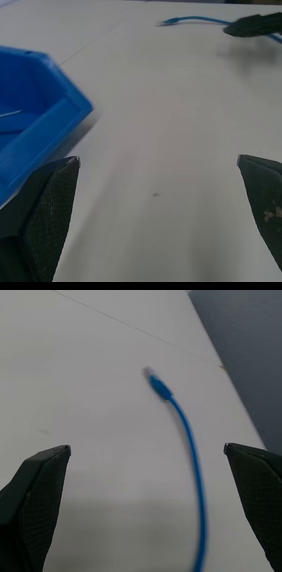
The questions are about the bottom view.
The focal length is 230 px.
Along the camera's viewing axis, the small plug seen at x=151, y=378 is 26 cm out.
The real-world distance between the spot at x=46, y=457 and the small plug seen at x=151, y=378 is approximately 20 cm.
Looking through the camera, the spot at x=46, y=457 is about 8 cm away.
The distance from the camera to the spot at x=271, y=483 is 7 cm.
